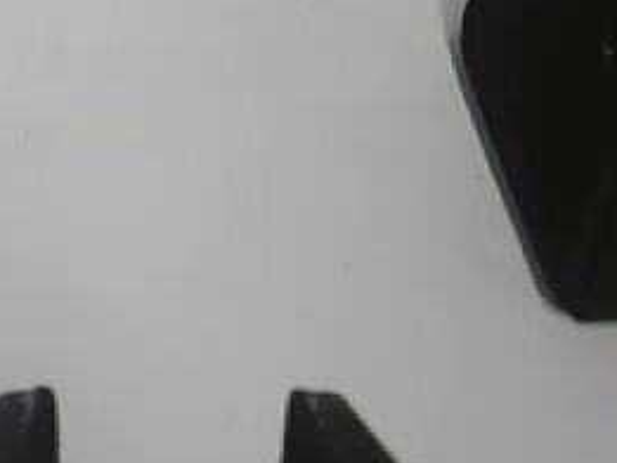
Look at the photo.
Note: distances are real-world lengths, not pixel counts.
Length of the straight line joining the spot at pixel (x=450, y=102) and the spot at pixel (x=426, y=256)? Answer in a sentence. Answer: It's about 0.075 meters.
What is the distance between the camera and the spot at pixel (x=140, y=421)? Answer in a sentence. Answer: It's roughly 0.342 meters from the lens.
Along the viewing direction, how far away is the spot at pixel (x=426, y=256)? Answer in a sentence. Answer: The spot at pixel (x=426, y=256) sits about 0.395 meters away.
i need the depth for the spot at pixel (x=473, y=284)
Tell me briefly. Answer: About 0.390 meters.
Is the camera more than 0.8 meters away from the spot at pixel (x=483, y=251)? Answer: No
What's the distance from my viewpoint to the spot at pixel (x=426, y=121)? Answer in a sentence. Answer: The camera is 0.435 meters from the spot at pixel (x=426, y=121).
